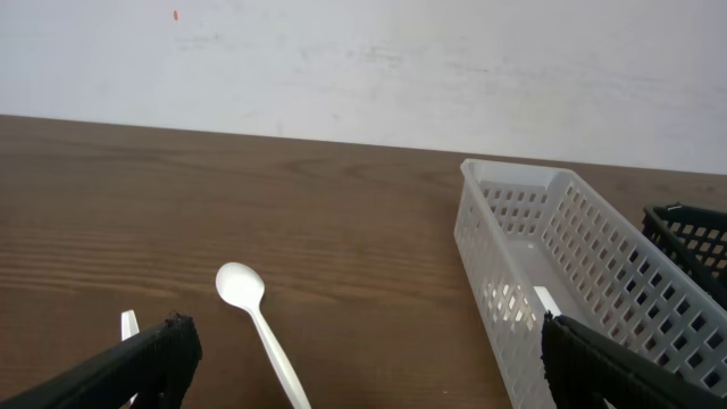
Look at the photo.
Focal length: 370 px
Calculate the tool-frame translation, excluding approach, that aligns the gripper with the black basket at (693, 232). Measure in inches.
Shift 12.8 inches right and 4.5 inches down.
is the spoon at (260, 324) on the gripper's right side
No
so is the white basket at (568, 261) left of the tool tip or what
No
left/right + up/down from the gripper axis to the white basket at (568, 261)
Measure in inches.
You'd move 8.1 inches right and 5.7 inches down.
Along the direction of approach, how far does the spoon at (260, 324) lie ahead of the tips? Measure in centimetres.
The spoon at (260, 324) is 14.9 centimetres ahead.
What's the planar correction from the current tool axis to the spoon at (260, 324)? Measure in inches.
Go 3.3 inches left and 5.5 inches down.
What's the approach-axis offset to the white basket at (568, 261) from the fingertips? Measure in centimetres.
Roughly 24.1 centimetres.
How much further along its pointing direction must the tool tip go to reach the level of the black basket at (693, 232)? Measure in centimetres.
The black basket at (693, 232): 24.7 centimetres.
